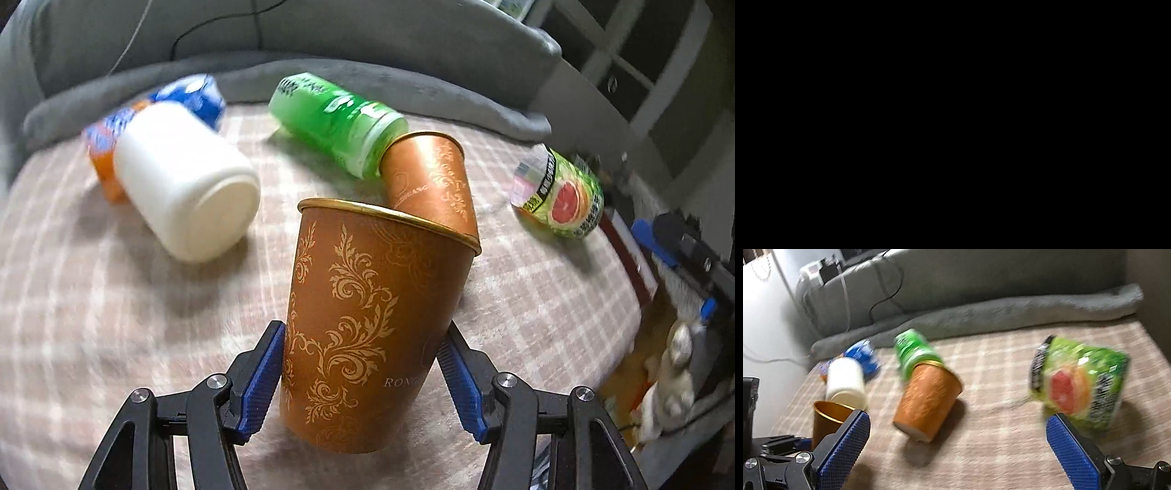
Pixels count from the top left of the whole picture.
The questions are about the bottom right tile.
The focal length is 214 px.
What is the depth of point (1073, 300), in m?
0.32
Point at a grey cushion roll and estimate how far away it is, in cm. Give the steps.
Position in the image: (990, 317)
Edge pixels: (973, 303), (977, 334)
Span in pixels = √((977 - 973)² + (334 - 303)²) = 31 px
Real span ≈ 5.8 cm
Depth = focal length × real span / span in pixels = 214 × 5.8 / 31 = 40.0 cm
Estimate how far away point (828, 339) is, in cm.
51.5
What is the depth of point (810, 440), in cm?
21.0
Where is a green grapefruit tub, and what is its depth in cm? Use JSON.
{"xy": [1080, 383], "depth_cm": 16.5}
